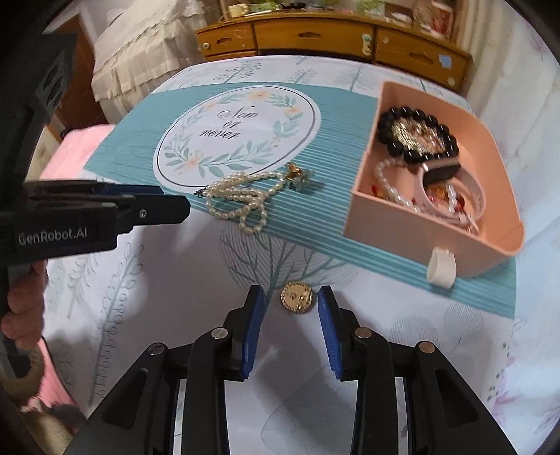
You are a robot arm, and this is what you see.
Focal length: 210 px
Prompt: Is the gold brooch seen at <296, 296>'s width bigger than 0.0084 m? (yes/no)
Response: Yes.

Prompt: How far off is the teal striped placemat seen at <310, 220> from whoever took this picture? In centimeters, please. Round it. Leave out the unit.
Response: 15

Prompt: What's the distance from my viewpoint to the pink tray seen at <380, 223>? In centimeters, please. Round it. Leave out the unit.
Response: 11

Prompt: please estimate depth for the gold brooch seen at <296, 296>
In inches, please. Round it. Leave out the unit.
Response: 5

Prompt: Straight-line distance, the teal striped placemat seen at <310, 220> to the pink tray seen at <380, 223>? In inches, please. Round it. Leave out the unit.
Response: 2

